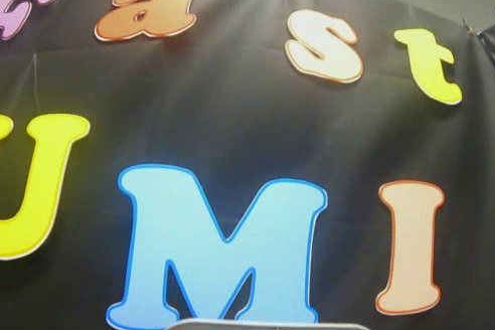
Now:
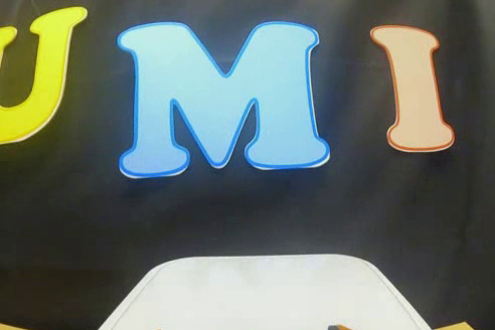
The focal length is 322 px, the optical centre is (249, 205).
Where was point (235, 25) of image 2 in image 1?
[245, 177]
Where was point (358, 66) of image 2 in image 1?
[361, 231]
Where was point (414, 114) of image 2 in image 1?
[405, 278]
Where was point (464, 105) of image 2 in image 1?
[455, 262]
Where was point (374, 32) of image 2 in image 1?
[383, 190]
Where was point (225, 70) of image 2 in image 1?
[227, 234]
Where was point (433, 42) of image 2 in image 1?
[438, 198]
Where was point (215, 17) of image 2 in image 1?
[225, 161]
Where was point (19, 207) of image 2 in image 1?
[0, 322]
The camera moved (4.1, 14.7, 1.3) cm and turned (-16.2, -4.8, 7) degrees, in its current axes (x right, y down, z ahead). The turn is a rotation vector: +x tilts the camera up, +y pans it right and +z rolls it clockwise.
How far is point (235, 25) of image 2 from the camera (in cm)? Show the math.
Match in image 1: (245, 177)
Lens distortion: too large to triangulate
Depth ≈ 45.6 cm
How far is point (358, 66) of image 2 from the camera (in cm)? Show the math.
Match in image 1: (361, 231)
Lens distortion: too large to triangulate
Depth ≈ 47.3 cm
